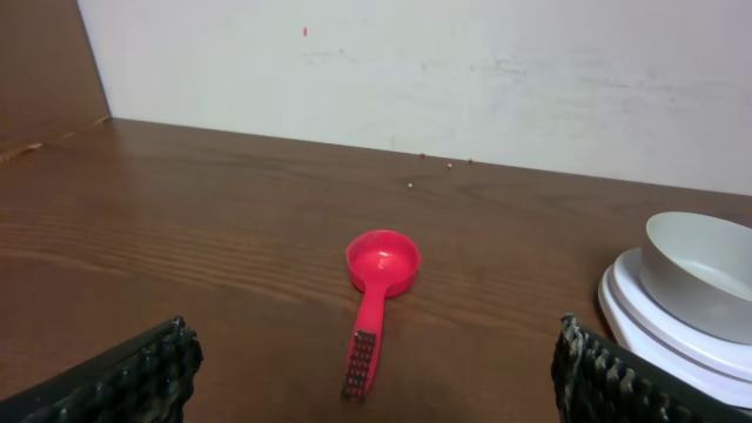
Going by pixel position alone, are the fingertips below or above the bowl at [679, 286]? below
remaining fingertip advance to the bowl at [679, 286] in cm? roughly 15 cm
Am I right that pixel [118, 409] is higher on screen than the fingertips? no
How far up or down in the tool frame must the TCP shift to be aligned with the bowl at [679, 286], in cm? 9 cm down
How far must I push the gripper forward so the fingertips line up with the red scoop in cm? roughly 23 cm
